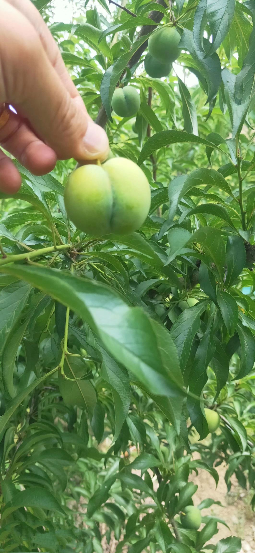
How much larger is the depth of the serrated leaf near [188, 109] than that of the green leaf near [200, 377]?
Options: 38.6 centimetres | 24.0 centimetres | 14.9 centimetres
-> 14.9 centimetres
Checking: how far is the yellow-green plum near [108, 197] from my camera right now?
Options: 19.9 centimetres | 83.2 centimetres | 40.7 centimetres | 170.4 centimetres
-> 19.9 centimetres
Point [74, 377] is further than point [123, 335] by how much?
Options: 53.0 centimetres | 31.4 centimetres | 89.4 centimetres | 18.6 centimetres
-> 18.6 centimetres
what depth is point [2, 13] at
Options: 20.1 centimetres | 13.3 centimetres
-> 20.1 centimetres
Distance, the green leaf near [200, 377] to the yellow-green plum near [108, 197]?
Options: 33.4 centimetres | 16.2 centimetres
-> 16.2 centimetres
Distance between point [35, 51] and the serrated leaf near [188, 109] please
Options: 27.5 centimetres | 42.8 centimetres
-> 27.5 centimetres
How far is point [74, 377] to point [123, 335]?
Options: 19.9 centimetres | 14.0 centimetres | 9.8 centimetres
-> 19.9 centimetres
